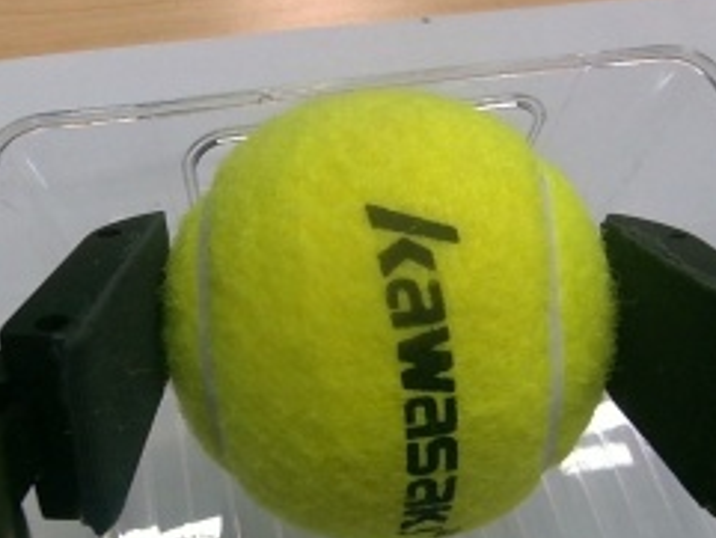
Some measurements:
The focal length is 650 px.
In reality, the yellow-green tennis ball at (x=390, y=292) is 5.1cm wide.
The depth of the yellow-green tennis ball at (x=390, y=292) is 6.2cm.
